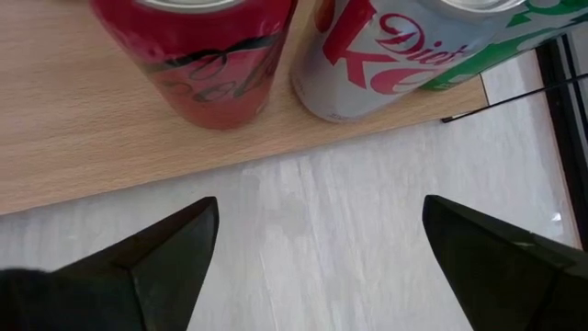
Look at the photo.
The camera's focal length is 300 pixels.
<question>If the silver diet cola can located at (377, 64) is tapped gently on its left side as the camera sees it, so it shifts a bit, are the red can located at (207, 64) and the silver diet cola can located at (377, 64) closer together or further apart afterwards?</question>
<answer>further apart</answer>
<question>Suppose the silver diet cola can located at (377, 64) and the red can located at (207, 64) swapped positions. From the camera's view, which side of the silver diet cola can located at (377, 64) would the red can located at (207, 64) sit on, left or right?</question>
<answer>right</answer>
